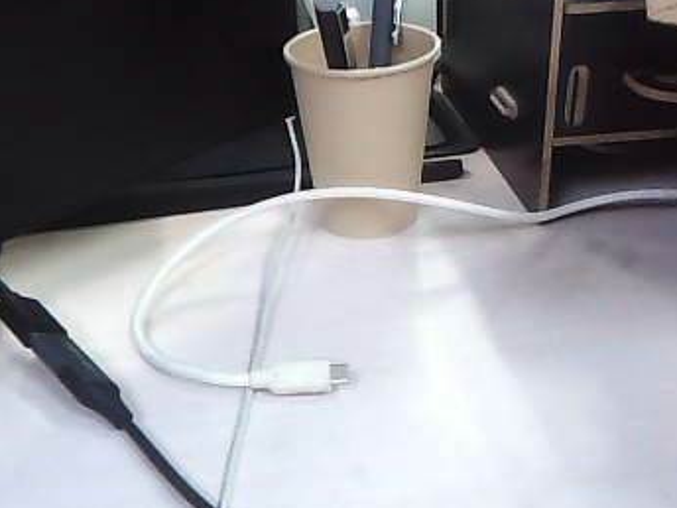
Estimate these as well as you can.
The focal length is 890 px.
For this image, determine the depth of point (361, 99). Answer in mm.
415 millimeters
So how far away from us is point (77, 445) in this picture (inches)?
13.1 inches
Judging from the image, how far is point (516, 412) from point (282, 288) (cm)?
13.2 centimeters
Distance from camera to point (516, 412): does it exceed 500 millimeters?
nope
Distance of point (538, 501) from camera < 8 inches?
nope
